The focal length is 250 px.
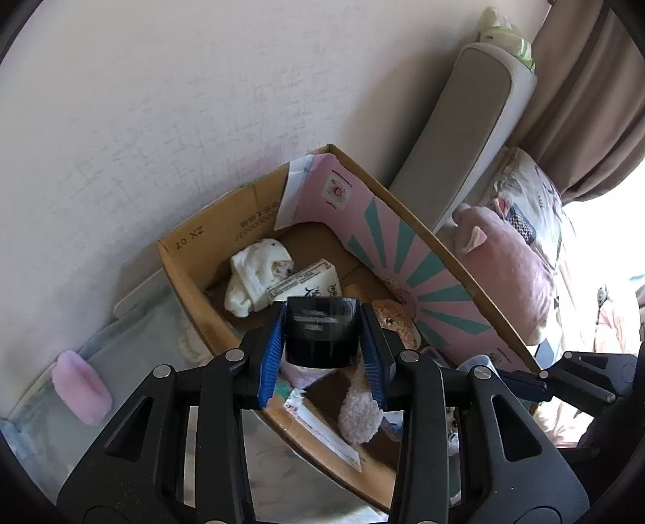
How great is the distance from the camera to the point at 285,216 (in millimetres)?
257

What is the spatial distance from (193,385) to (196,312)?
0.252ft

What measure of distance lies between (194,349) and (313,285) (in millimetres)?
142

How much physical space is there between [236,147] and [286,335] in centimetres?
16.9

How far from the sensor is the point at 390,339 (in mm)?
88

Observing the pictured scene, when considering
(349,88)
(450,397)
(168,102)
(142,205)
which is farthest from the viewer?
(349,88)

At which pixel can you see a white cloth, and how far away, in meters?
(258, 274), 0.218 meters

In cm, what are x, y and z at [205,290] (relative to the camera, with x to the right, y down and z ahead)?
(-12.2, 3.1, 23.8)

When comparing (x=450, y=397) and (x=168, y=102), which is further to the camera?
(x=168, y=102)

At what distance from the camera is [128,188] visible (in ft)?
0.453

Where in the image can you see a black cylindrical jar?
[321,343]

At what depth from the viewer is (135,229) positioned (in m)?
0.170

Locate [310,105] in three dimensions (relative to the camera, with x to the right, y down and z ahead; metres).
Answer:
(-0.012, -0.152, 0.209)

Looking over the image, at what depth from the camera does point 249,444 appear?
0.605ft

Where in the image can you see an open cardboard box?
(190, 278)

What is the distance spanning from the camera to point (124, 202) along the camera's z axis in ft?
0.468

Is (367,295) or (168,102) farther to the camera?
(367,295)

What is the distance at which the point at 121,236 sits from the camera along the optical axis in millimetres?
160

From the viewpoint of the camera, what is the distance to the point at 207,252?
20.9cm

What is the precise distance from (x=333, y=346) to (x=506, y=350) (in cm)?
16.3
